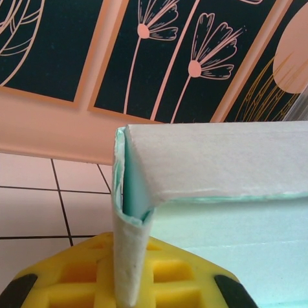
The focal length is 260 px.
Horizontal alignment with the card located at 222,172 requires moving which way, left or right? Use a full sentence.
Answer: Measured against the claw, the card located at 222,172 lies right.
